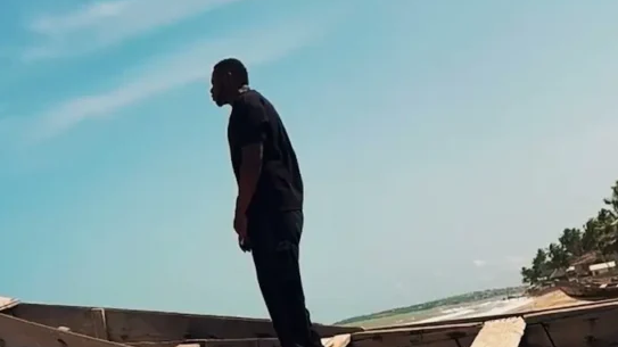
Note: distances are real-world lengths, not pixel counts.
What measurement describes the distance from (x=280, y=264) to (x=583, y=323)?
80.0 inches

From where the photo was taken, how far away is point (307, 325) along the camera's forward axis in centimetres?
381

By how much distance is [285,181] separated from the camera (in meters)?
3.82

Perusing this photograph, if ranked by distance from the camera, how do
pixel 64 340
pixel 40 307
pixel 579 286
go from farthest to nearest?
pixel 579 286 > pixel 40 307 > pixel 64 340

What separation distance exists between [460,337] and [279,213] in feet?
5.36

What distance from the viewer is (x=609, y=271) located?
172 ft

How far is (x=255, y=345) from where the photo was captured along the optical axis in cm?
469

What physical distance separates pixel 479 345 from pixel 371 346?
1.04 m

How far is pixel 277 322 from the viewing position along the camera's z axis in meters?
3.82

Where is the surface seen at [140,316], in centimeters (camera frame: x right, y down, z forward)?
(-110, 94, 475)

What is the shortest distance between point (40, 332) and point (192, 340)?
51.6 inches

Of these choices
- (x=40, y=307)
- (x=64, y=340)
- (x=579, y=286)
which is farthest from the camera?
(x=579, y=286)

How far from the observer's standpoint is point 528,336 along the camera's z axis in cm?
462

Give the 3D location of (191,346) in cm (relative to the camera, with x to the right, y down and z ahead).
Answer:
(-69, 101, 427)

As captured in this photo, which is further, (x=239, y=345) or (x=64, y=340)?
(x=239, y=345)

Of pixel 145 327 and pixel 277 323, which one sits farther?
pixel 145 327

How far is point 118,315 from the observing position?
4.73 m

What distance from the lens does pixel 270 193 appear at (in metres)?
3.77

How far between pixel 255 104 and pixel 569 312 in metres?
2.34

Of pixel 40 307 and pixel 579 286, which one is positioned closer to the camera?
pixel 40 307

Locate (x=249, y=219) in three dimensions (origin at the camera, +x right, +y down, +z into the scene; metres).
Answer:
(-0.30, 0.23, 3.76)

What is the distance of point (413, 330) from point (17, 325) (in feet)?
7.92

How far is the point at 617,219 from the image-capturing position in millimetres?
51274
